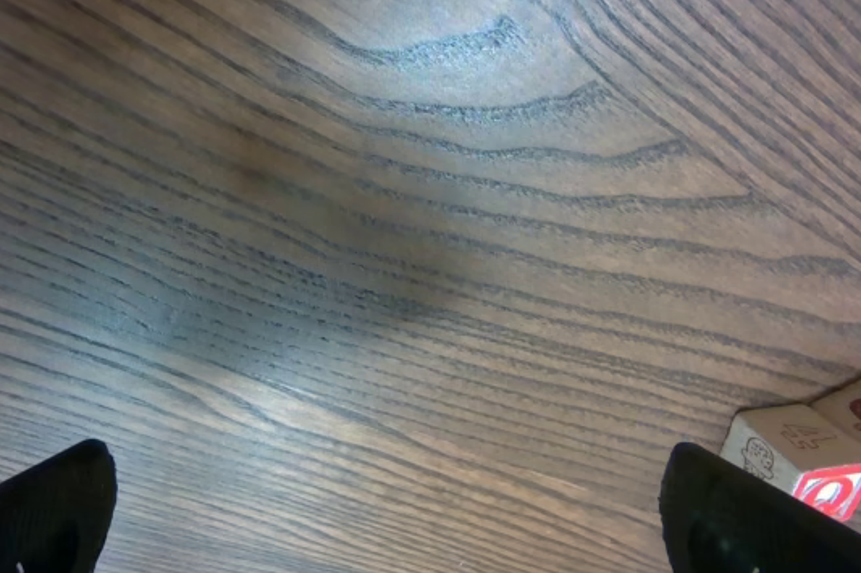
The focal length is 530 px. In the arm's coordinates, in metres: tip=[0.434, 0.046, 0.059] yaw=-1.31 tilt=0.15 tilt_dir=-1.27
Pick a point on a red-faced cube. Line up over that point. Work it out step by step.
Red-faced cube: pixel (785, 444)
Spot straight below the gripper: (343, 302)
Error right in the image ≈ 0.154 m
Error up in the image ≈ -0.057 m
Image right, in the arm's axes = (cos(yaw), sin(yaw)) = (cos(-1.31), sin(-1.31)) = (0.258, -0.966)
Image up, in the arm's axes = (-sin(yaw), cos(yaw)) = (0.966, 0.258)
Move = error right × image right + error up × image up = 0.154 × (0.258, -0.966) + (-0.057) × (0.966, 0.258) = (-0.015, -0.163) m
Target = tip + move = (0.434, 0.046) + (-0.015, -0.163) = (0.419, -0.117) m
Distance to move = √((-0.015)² + (-0.163)²) = 0.164 m
Lined up already (within 0.02 m)? 0.164 ≥ 0.02, so no
